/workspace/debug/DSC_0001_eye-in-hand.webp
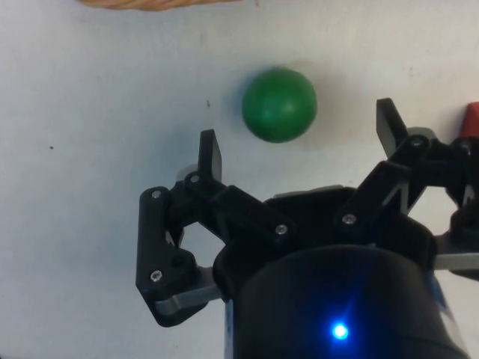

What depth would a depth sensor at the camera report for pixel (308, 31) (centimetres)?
About 26.1 centimetres from the camera.
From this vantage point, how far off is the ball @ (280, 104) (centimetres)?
I'd say 25.0 centimetres.
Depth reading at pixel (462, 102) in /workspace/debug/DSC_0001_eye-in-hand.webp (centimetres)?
29.5 centimetres or so.
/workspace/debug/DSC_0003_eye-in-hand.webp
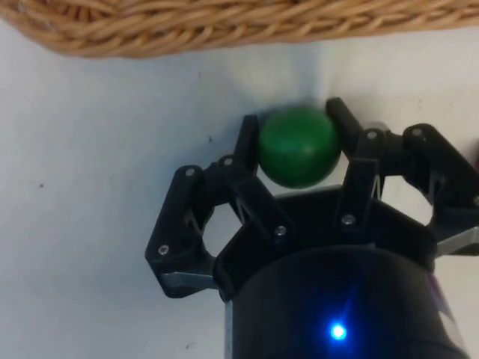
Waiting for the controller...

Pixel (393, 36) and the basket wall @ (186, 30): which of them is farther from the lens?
Pixel (393, 36).
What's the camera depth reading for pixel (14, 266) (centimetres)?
Around 35.0 centimetres.
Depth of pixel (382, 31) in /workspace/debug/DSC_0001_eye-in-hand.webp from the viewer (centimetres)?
I'd say 26.2 centimetres.
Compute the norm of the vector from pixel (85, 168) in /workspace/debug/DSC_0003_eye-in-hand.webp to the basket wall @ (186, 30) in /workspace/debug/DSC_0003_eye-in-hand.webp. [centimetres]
About 15.6 centimetres.
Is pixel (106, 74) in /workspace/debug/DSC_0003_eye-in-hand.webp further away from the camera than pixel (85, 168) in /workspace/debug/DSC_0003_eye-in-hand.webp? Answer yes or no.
No
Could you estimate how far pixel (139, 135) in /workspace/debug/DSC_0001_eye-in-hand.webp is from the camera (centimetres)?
Maybe 30.9 centimetres.
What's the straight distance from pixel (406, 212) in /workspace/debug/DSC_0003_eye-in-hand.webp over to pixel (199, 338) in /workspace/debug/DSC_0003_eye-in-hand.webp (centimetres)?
My estimate is 22.7 centimetres.
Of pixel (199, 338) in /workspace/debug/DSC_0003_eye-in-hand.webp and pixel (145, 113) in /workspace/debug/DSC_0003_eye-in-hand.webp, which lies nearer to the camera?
Going with pixel (145, 113) in /workspace/debug/DSC_0003_eye-in-hand.webp.
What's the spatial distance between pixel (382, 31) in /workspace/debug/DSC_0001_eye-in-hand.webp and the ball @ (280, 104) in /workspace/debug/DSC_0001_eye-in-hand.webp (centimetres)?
About 7.4 centimetres apart.
